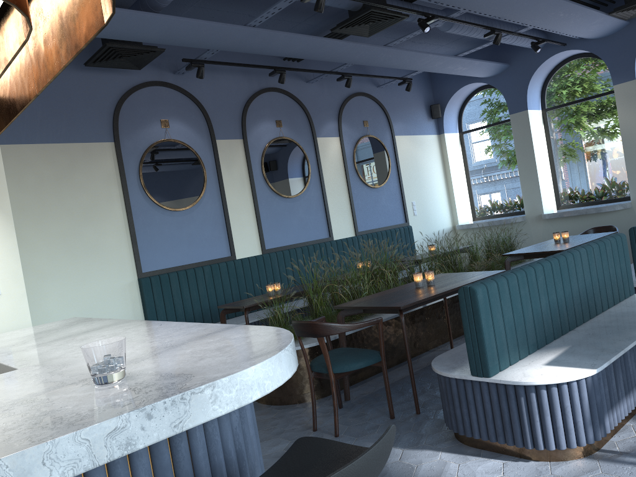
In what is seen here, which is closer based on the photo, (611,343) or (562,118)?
(611,343)

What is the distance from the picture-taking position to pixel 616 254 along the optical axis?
421cm

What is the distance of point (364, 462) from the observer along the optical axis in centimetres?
108

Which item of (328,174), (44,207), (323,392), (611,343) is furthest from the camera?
(328,174)

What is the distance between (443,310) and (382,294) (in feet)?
4.39

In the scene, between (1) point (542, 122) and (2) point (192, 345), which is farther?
(1) point (542, 122)

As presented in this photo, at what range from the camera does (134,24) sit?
4.82 m

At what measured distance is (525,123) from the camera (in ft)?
29.2

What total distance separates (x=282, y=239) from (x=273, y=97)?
6.48 ft

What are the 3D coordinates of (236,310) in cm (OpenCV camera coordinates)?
(-83, 74, 564)

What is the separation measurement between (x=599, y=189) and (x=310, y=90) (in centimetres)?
479

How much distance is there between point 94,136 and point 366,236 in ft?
13.7

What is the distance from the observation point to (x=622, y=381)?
120 inches

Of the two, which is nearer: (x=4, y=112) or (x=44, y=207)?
(x=4, y=112)

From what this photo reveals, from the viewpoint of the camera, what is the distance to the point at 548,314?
3.42m

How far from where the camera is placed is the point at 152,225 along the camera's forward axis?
20.6ft

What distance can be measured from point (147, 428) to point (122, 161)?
5.43 metres

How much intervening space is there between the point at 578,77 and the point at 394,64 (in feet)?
10.9

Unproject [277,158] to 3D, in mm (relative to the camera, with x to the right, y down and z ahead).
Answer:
(-558, -1094, 7549)

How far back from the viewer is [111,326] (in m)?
2.57

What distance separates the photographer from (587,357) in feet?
9.91

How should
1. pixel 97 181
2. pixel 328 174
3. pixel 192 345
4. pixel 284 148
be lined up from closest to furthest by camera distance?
pixel 192 345 < pixel 97 181 < pixel 284 148 < pixel 328 174

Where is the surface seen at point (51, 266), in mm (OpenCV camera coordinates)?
(-2674, 284, 5533)
